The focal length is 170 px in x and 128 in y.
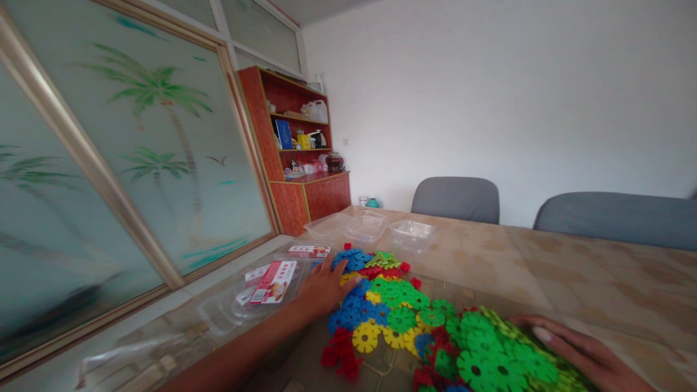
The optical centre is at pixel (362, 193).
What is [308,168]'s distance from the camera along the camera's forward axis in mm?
1861

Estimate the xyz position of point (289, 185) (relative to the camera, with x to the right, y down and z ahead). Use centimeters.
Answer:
(-62.2, -8.9, 146.7)

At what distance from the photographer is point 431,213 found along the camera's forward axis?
940 millimetres

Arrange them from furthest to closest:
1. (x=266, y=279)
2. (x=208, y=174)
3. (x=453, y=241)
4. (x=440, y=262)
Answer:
(x=208, y=174) → (x=453, y=241) → (x=440, y=262) → (x=266, y=279)

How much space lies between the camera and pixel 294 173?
166.5cm

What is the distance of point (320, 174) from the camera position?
203.1cm

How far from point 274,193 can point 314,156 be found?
28.72 inches

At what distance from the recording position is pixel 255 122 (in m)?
1.320

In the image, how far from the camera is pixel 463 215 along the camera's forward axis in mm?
884

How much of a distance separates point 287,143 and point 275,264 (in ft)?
4.637

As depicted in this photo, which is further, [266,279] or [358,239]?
[358,239]

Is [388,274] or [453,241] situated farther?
[453,241]

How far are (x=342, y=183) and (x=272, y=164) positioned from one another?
0.727 metres

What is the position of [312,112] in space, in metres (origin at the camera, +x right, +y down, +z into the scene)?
(-0.487, -1.072, 1.696)

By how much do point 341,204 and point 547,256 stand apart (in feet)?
5.553

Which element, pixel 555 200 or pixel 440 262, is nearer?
pixel 440 262

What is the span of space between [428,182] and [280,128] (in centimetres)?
129.1

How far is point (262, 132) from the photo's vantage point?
4.355 ft

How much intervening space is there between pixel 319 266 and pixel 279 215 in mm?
1501

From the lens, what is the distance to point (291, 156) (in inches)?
65.52

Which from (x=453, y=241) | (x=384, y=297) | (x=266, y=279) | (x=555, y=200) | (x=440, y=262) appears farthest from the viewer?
(x=555, y=200)

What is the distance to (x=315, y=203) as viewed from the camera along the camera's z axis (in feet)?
5.177

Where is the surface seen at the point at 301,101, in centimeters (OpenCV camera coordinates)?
(-59.3, -119.6, 167.3)
